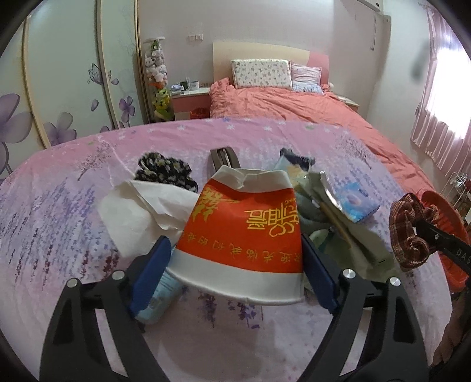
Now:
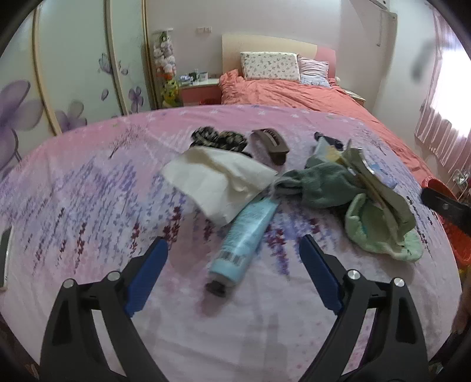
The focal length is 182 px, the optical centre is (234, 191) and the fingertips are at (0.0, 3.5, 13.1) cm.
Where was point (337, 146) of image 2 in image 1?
[303, 165]
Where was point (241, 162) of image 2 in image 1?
[171, 195]
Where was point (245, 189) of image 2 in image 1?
[170, 227]
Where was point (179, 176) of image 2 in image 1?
[109, 212]
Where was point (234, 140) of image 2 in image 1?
[173, 168]
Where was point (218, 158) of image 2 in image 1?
[145, 193]
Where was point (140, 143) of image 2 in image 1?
[105, 165]
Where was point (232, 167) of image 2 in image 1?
[157, 204]
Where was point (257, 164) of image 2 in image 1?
[193, 196]
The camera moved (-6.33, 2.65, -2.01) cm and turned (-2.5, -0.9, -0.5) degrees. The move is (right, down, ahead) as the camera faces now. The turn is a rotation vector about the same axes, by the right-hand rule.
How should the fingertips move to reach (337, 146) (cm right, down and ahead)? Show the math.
Same point in image 1: (303, 165)
Lens distortion: too large to triangulate
Estimated depth: about 23.8 cm
Right of the camera: about 15.7 cm
Down from the camera: about -6.9 cm
Offset = (right, down, depth) - fingertips = (15.7, -6.9, 23.8) - (0.0, 3.5, 13.1) = (15.7, -10.4, 10.7) cm
Is that point where the fingertips would close? no
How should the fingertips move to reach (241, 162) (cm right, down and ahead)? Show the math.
Same point in image 1: (171, 195)
Lens distortion: small
Without the rotation = (171, 195) rotated by (2.5, 0.9, 0.5) degrees = (174, 187)
Parallax in x = 174 - 241 = -67 px
Pixels from centre = 174 - 234 = -60 px
Depth = (focal length * move right - pixels from centre * move ahead) / parallax = (182 * (-6.33) - (-60) * (-2.01)) / (-67) = (-1152.06 - 120.6) / (-67) = -1272.66 / (-67) = 19.0 cm
Right of the camera: about 0.7 cm
Down from the camera: about -3.2 cm
Offset = (right, down, depth) - fingertips = (0.7, -3.2, 19.0) - (0.0, 3.5, 13.1) = (0.7, -6.7, 5.9) cm
Is that point where the fingertips would close? no
